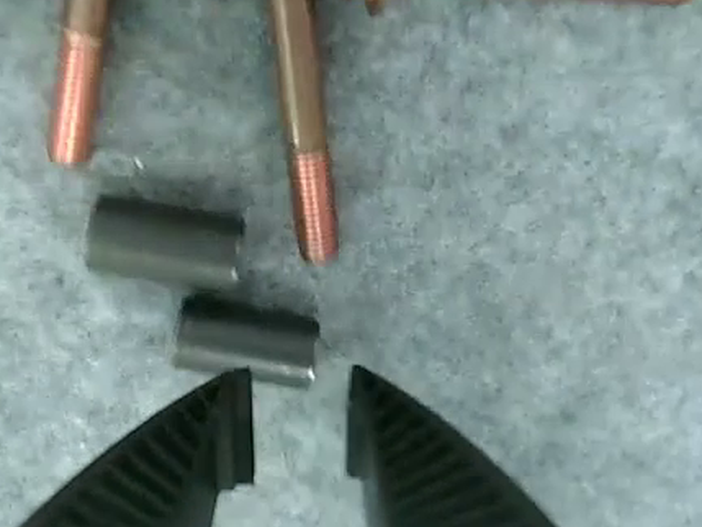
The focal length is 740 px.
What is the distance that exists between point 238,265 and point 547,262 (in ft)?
0.252

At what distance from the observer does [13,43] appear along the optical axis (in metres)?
0.159

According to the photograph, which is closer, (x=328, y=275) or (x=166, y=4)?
(x=166, y=4)

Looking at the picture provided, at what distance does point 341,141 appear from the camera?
17.2cm

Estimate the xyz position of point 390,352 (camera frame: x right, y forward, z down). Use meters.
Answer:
(0.010, 0.194, 0.023)

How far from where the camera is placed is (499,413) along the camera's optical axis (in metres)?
0.203

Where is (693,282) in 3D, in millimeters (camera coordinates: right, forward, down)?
(85, 192, 5)

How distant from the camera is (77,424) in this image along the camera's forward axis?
0.642 ft

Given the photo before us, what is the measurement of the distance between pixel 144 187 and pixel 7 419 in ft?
0.254

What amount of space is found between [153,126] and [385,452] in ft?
0.317

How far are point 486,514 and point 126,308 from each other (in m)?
0.116

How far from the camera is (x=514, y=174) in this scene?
178 mm

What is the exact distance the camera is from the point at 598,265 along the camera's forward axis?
0.618ft

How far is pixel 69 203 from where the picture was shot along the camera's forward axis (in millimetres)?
173

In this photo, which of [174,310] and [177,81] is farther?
[174,310]

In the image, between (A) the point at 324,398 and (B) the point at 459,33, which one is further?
(A) the point at 324,398

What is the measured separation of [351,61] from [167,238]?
0.057 metres

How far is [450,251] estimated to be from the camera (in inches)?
7.25

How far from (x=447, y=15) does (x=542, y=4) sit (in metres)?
0.020

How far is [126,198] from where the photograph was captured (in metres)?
0.173

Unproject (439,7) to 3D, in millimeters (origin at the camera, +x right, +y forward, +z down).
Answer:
(19, 163, -55)
